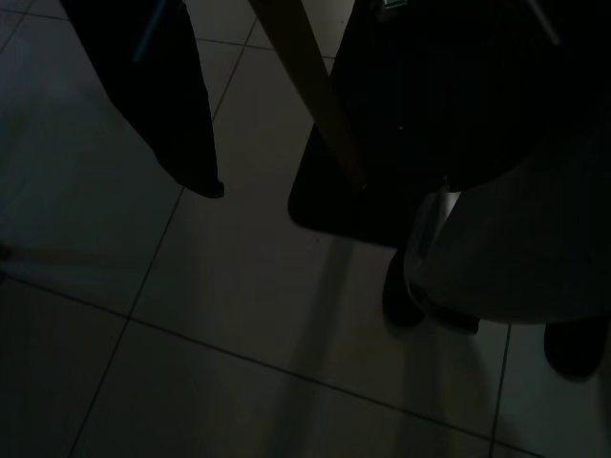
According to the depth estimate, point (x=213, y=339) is 55.7 centimeters from the camera.
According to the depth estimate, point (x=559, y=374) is 47.5 centimeters from the camera.
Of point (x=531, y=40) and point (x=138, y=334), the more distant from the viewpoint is point (x=138, y=334).
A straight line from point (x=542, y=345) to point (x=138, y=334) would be 57.2 centimeters long.
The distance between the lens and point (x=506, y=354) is 49.2 centimeters.
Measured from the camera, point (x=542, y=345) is 48.9 centimeters away.
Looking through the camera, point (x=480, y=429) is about 46.9 centimeters away.
